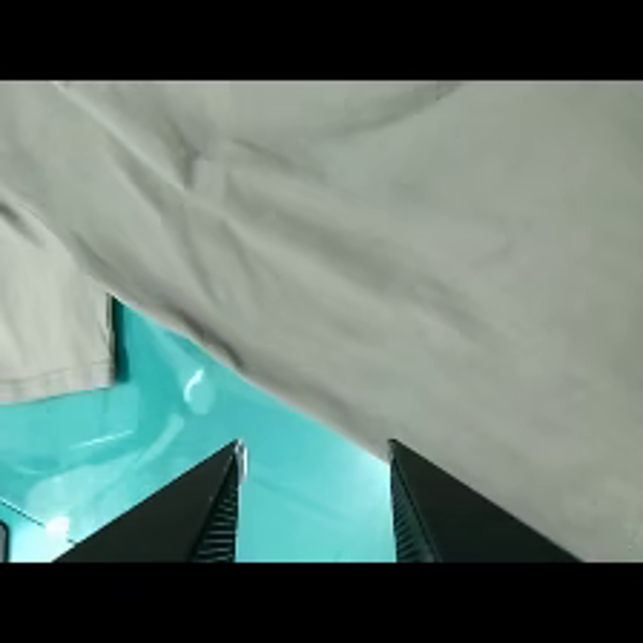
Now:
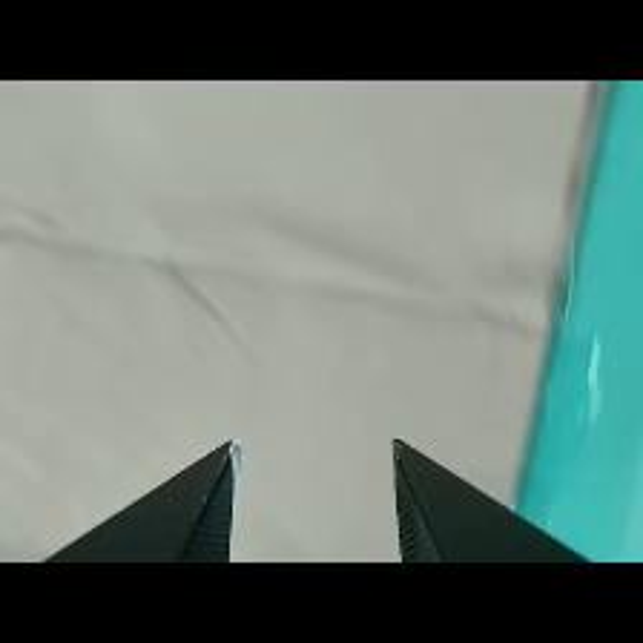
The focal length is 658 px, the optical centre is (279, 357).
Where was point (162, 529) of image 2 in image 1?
on the gripper
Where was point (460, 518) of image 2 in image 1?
on the gripper
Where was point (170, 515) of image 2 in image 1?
on the gripper
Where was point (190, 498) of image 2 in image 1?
on the gripper
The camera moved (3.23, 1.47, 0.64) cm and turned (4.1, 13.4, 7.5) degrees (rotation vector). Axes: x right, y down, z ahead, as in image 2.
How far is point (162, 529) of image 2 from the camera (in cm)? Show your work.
Match in image 1: it moves with the camera, so can't triangulate
Estimated depth ≈ 11.7 cm
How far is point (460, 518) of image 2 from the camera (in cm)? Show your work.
Match in image 1: it moves with the camera, so can't triangulate
Estimated depth ≈ 11.9 cm
